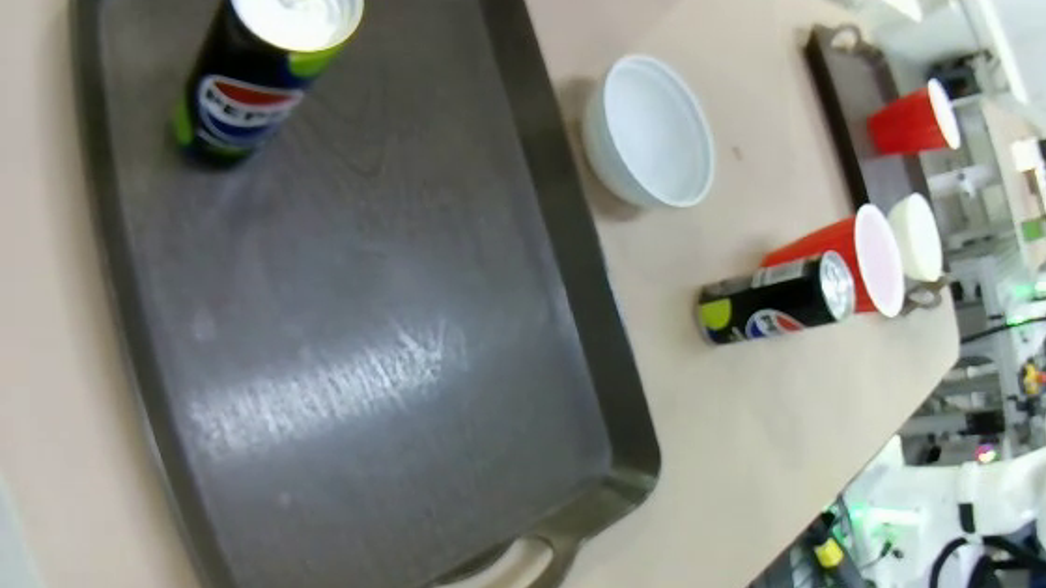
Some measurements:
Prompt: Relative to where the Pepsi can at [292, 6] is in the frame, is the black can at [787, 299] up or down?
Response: Down

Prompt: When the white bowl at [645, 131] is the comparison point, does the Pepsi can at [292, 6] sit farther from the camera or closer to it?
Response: Closer

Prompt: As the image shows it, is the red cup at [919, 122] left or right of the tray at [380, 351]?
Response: Right

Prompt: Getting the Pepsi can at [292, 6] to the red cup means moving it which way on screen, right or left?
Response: Right

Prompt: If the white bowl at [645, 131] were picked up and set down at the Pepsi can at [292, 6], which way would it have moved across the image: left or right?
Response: Left

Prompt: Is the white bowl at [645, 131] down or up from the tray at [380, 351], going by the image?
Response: Up

